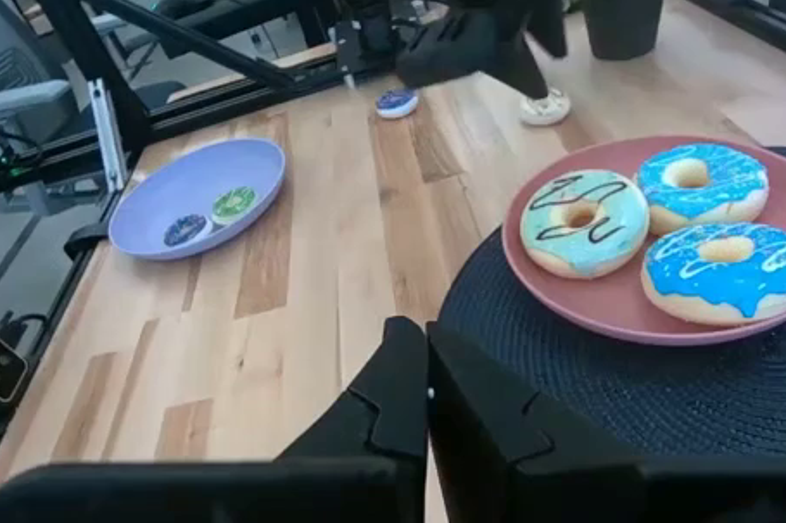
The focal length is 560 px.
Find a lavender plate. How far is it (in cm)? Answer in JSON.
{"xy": [242, 163], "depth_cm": 62.6}
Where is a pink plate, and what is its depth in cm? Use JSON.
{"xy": [603, 302], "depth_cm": 34.2}
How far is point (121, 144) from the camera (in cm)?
76.3
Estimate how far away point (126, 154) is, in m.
0.763
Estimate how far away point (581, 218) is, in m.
0.370
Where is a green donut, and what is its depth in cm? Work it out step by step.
Position in the image: (235, 201)
Endpoints: (213, 219), (253, 189)
Span in pixels = √((253 − 213)² + (219 − 189)²) = 50 px
True span ≈ 5.0 cm
Depth = focal length × true span ÷ span in pixels = 560 × 5.0 ÷ 50 = 56.0 cm
